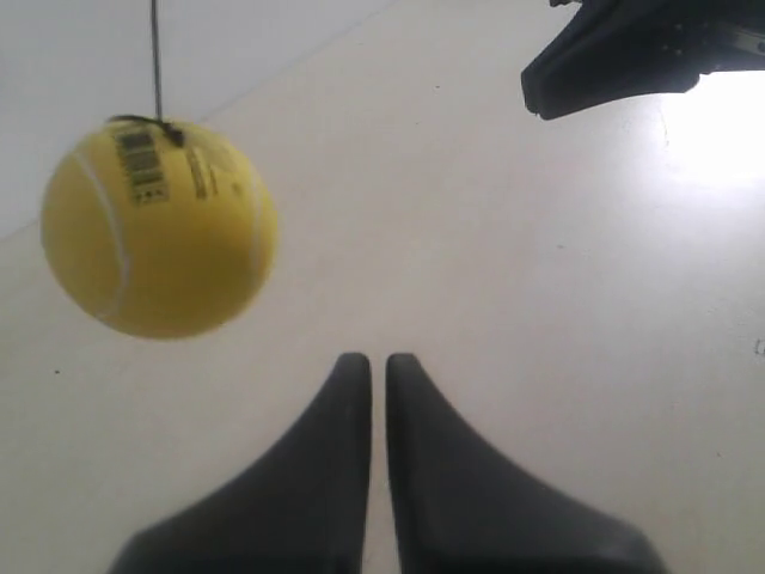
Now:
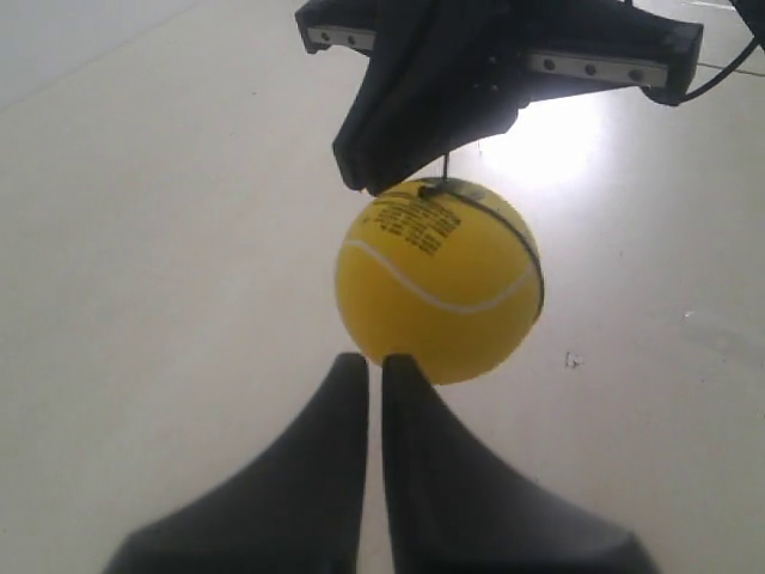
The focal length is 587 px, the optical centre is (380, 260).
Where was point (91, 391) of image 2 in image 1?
[304, 328]
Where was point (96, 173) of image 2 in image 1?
[302, 153]
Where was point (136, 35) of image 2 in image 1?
[333, 34]
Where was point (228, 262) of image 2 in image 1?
[414, 233]
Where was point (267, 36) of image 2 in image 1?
[448, 32]
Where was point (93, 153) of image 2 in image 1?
[300, 136]
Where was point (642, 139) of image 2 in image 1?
out of view
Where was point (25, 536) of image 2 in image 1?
[257, 432]
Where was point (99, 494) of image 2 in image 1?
hidden
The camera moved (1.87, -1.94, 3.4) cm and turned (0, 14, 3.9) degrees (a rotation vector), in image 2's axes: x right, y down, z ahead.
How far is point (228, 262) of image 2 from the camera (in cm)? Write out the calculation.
Match in image 1: (414, 233)
Lens distortion: small
With the camera's turn undone = (414, 233) rotated by (0, -14, -3.9) degrees = (267, 235)
Disparity in x = 267 - 228 = 39 px
Pixels from centre = 267 - 380 = -113 px
Depth = (focal length * move right - pixels from centre * move ahead) / disparity = (587 * 1.87 - (-113) * 3.4) / 39 = (1097.69 - (-384.2)) / 39 = 1481.89 / 39 = 38.0 cm
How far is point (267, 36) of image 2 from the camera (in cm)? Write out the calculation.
Match in image 1: (448, 32)
Lens distortion: small
With the camera's turn undone = (448, 32) rotated by (0, -14, -3.9) degrees = (288, 32)
Disparity in x = 288 - 267 = 21 px
Pixels from centre = 288 - 380 = -92 px
Depth = (focal length * move right - pixels from centre * move ahead) / disparity = (587 * 1.87 - (-92) * 3.4) / 21 = (1097.69 - (-312.8)) / 21 = 1410.49 / 21 = 67.2 cm
